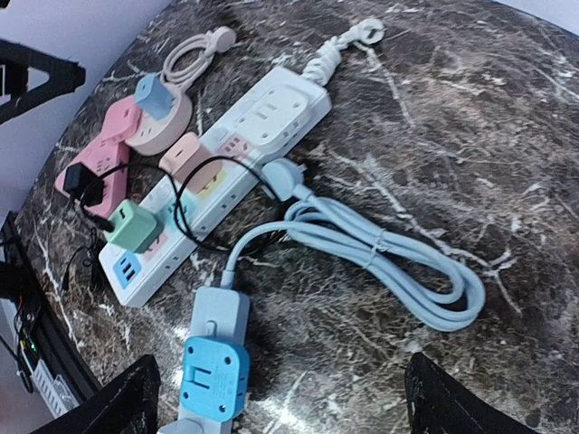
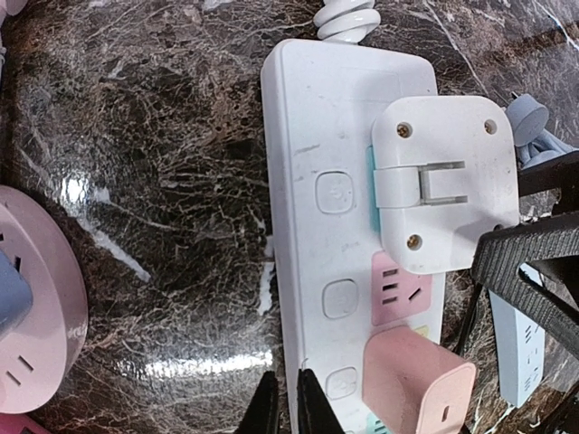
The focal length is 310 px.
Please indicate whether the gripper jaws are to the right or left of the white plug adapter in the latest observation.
left

